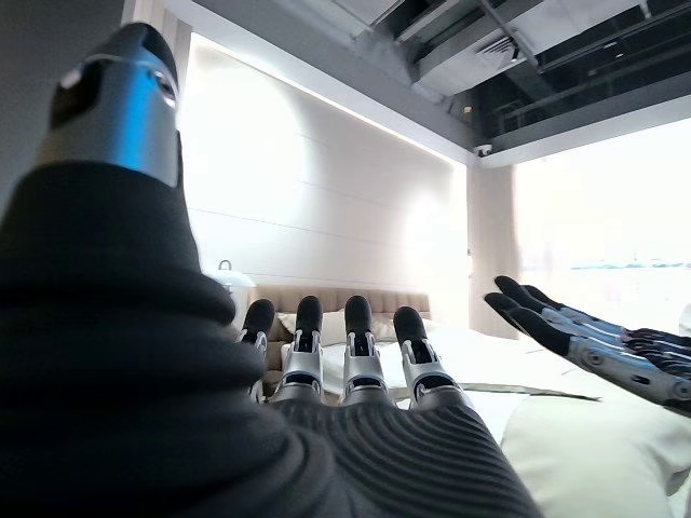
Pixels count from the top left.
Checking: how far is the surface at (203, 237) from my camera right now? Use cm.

Its depth is about 227.1 centimetres.

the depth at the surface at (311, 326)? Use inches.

Around 5.7 inches.

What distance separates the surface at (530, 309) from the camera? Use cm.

It's 20.1 centimetres away.

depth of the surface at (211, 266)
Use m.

Close to 2.306 metres.

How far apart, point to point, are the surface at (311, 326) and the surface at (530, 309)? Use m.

It's about 0.140 metres.

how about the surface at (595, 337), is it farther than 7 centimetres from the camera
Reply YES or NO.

YES

